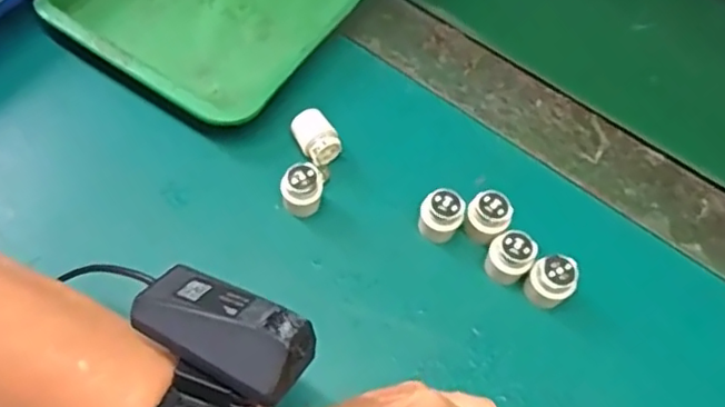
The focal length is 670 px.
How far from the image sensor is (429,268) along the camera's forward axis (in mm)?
355

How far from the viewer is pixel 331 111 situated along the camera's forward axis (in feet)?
1.289

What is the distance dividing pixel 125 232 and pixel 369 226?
131mm

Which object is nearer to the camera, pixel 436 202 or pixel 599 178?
pixel 436 202

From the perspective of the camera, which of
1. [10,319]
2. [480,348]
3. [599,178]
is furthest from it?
[599,178]

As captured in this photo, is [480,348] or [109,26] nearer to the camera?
[480,348]

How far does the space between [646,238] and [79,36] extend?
0.337m

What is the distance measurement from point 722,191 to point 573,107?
0.092m

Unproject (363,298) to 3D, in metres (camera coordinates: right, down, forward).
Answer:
(-0.001, 0.048, 0.344)

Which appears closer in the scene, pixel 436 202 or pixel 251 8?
pixel 436 202

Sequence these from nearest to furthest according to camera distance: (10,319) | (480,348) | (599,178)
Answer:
1. (10,319)
2. (480,348)
3. (599,178)

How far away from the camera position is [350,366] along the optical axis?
0.330 m

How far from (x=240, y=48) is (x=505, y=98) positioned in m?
0.163

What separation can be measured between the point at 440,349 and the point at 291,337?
119 mm

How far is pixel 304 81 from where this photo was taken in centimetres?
40.0

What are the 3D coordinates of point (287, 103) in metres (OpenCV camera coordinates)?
(-0.044, -0.058, 0.388)

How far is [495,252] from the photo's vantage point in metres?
0.342

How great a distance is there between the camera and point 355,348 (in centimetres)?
33.4

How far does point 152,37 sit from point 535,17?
24.8 cm

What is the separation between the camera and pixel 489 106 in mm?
406

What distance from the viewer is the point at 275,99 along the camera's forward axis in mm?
390

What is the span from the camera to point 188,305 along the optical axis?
0.832 feet

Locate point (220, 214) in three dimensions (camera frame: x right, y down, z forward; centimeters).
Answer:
(-7.8, 0.6, 36.2)
